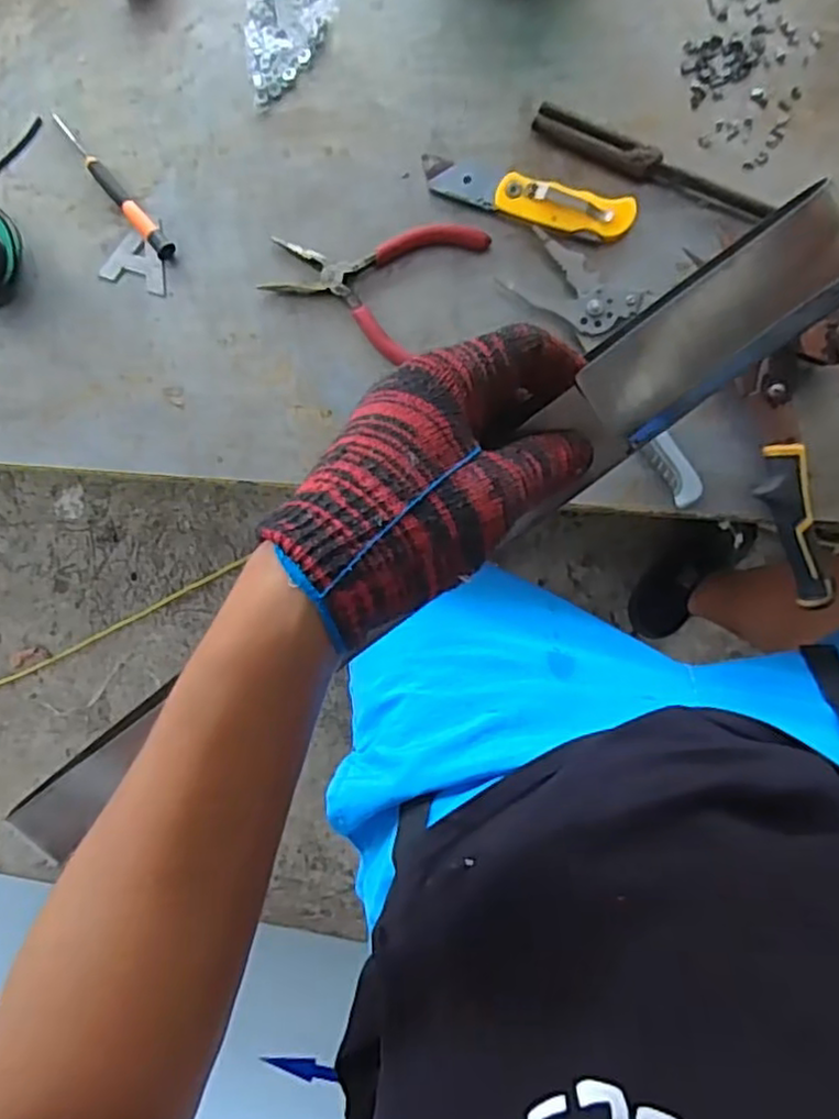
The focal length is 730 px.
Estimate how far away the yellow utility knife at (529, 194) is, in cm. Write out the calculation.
Edges: (424, 176), (634, 222)
Real size across the view ~ 14.4 cm
Size in the image = sqrt((634 - 424)**2 + (222 - 176)**2) = 215 px
Depth = focal length * real size / size in the image = 730 * 14.4 / 215 = 48.9 cm
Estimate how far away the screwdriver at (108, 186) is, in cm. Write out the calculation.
Edges: (52, 118), (174, 257)
Real size across the view ~ 13.7 cm
Size in the image = sqrt((174 - 52)**2 + (257 - 118)**2) = 185 px
Depth = focal length * real size / size in the image = 730 * 13.7 / 185 = 54.1 cm
